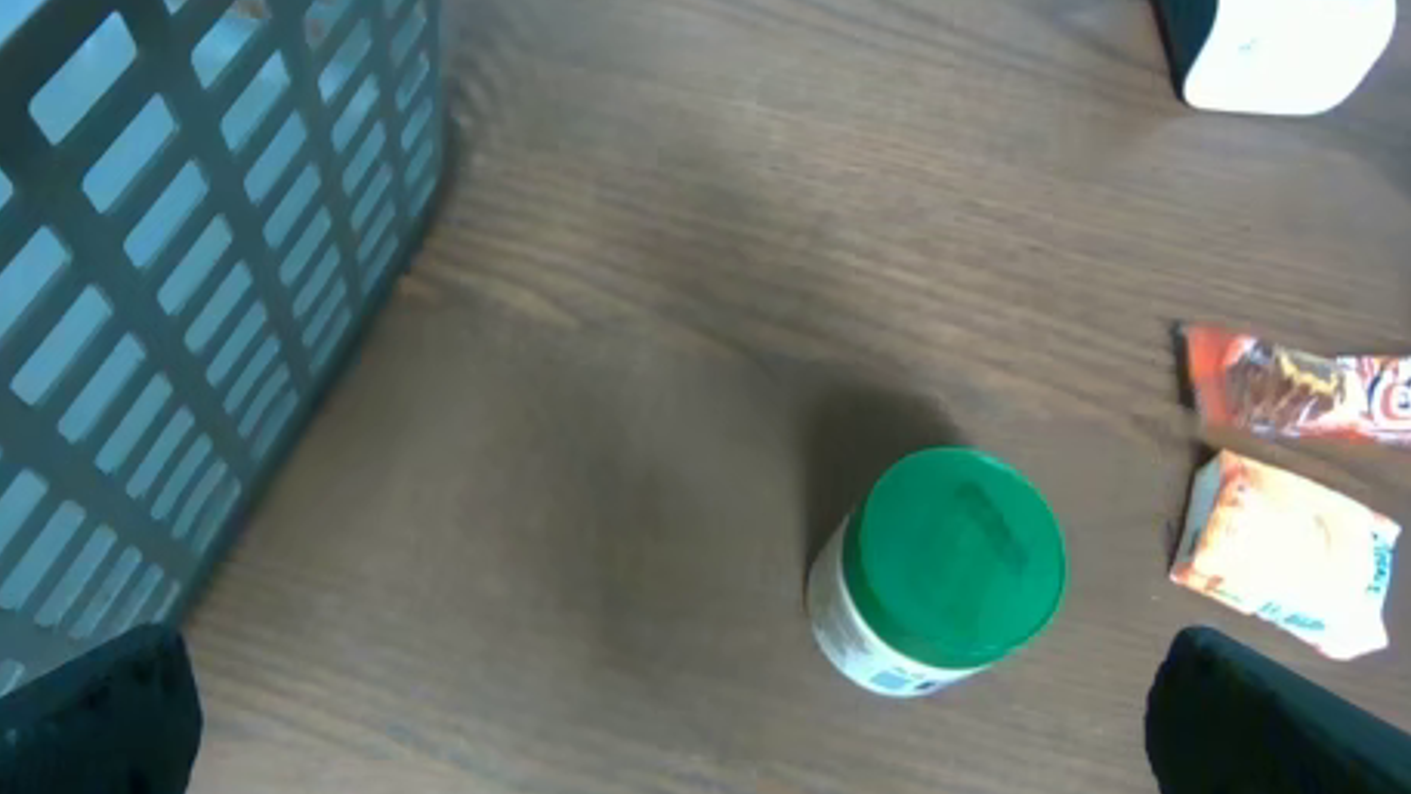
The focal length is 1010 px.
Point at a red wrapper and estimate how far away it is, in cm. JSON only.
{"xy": [1292, 393], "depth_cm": 43.9}
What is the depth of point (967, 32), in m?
0.528
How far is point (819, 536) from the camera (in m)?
0.396
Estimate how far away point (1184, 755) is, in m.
0.090
